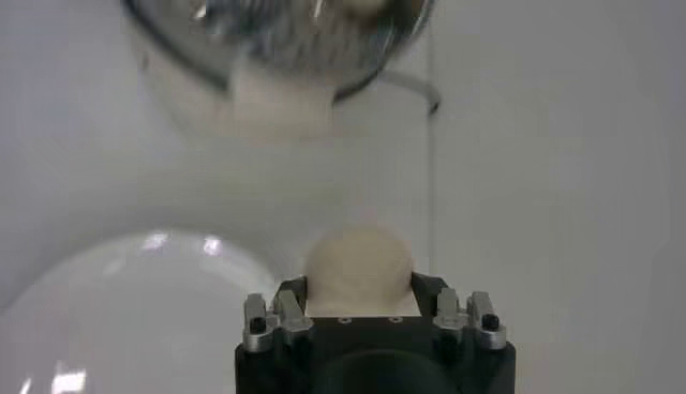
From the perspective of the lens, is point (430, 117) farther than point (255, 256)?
Yes

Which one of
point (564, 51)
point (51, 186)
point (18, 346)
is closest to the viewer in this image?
point (18, 346)

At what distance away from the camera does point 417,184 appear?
1.861 ft

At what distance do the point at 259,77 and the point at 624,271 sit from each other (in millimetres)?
874

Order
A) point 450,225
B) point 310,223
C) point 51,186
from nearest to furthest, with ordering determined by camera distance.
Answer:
point 51,186 < point 310,223 < point 450,225

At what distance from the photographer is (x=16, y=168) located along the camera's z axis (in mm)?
359

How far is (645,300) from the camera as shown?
0.78 metres

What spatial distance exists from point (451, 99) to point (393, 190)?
21.0 centimetres

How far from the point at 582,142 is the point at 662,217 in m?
0.33

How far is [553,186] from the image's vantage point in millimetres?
700

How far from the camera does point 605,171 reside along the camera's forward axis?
0.78 metres

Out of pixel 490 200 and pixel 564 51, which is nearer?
pixel 490 200

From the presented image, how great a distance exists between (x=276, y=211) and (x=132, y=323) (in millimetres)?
204

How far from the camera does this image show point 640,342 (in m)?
0.76

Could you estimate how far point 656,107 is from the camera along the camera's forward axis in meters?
0.89

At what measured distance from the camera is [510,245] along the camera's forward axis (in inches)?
25.02

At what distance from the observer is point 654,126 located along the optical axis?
878mm

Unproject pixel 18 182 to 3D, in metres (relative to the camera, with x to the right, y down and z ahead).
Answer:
(-0.335, -0.021, 0.358)

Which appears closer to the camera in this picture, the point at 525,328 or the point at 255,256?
the point at 255,256

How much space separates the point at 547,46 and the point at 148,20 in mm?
759

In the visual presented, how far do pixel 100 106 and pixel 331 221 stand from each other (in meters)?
0.31

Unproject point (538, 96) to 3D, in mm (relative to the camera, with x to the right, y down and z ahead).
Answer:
(390, -215, 709)

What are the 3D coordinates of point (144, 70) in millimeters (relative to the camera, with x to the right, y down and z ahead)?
(-242, -160, 420)
